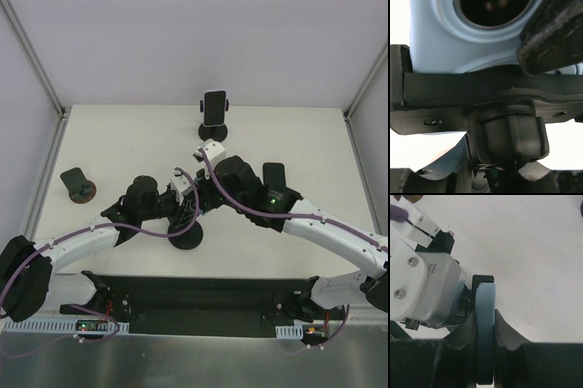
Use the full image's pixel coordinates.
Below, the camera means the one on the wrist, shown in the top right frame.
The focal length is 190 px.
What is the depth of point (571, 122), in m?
0.300
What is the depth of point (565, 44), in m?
0.046
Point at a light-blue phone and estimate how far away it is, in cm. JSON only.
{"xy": [478, 24], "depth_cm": 5.3}
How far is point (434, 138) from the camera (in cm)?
26.3
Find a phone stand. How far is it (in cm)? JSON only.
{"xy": [492, 91], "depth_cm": 6.7}
